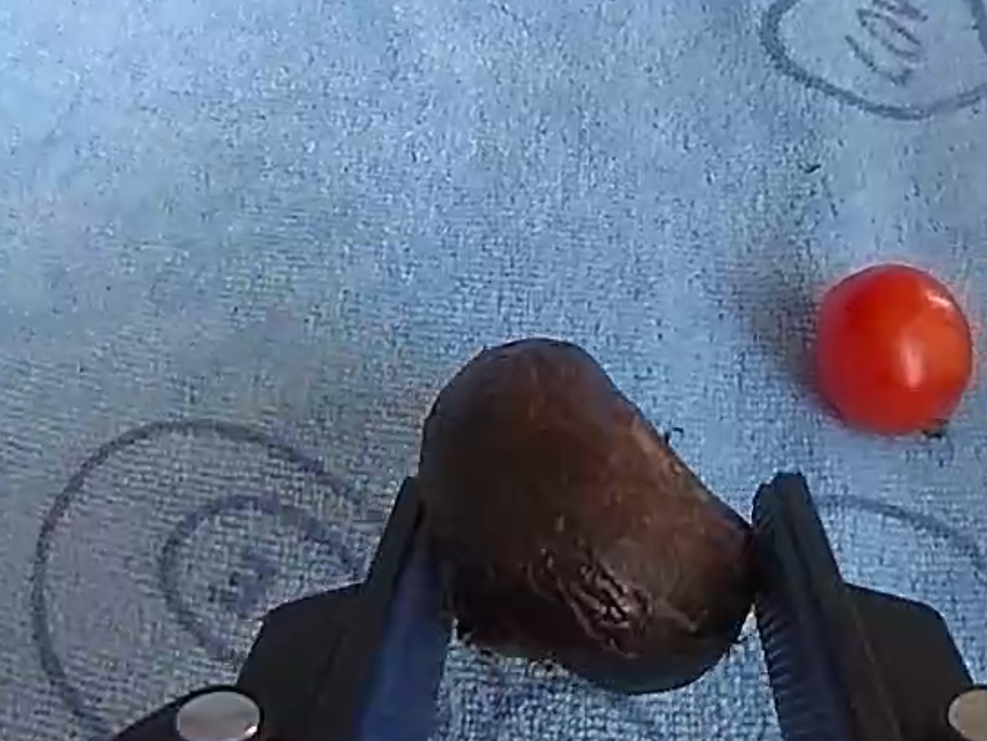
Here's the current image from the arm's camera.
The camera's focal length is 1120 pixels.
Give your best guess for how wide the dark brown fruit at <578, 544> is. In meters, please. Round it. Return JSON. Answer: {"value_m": 0.04}
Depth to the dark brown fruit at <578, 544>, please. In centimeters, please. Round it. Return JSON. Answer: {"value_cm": 10}
